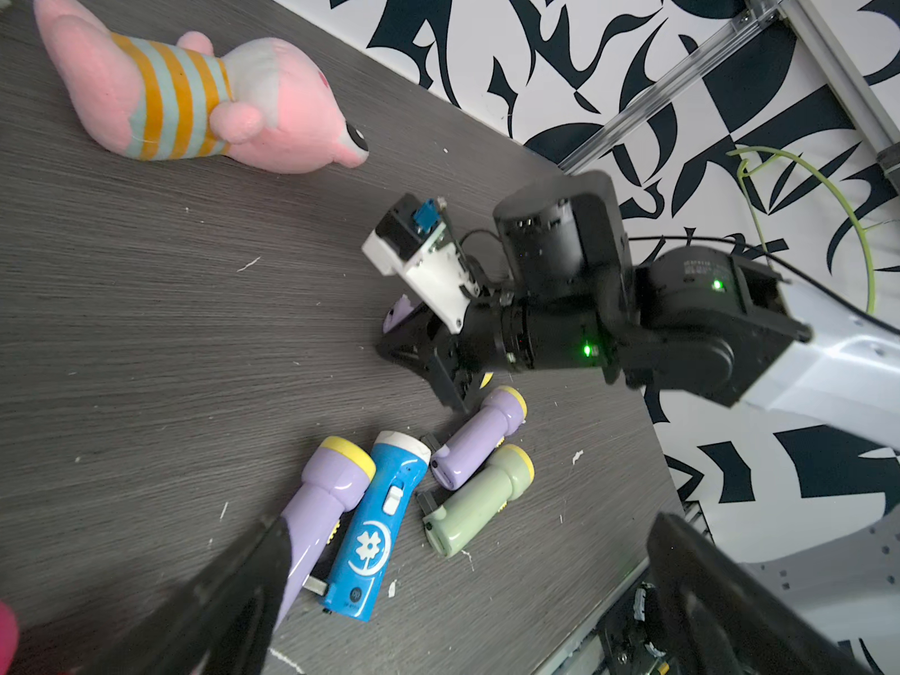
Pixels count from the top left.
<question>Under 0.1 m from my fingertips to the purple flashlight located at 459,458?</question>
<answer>Nope.</answer>
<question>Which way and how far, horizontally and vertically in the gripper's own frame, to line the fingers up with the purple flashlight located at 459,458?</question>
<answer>0.004 m to the left and 0.173 m down.</answer>
